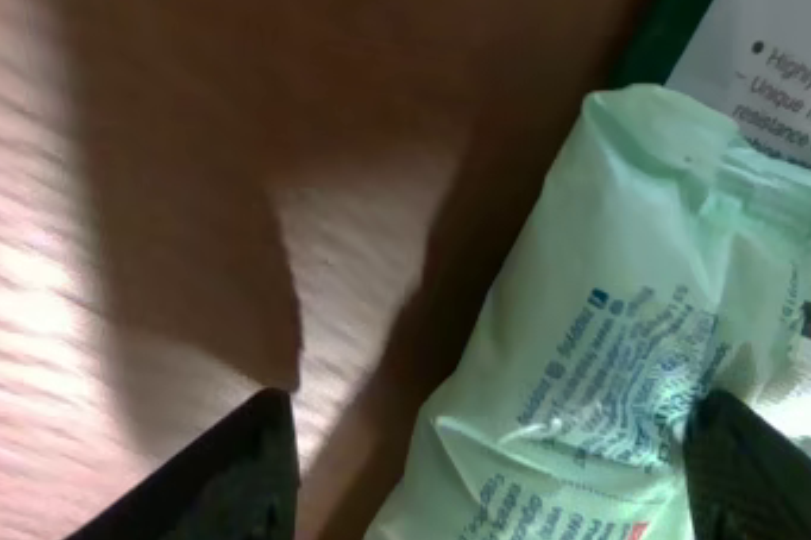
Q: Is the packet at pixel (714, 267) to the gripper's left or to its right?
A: Right.
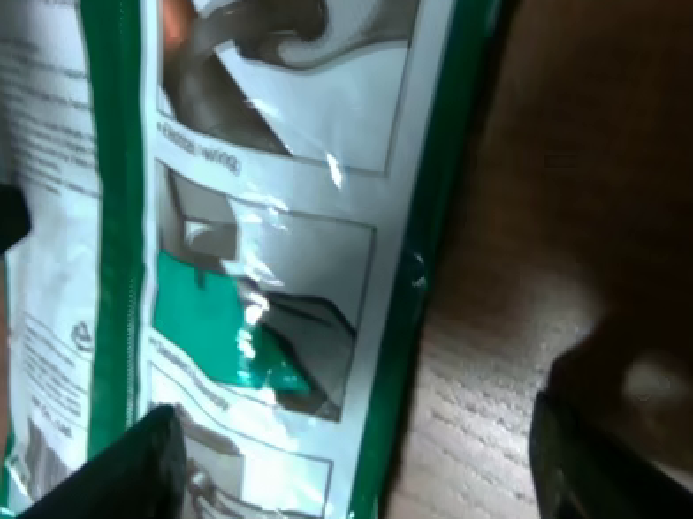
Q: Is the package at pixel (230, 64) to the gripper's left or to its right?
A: Left.
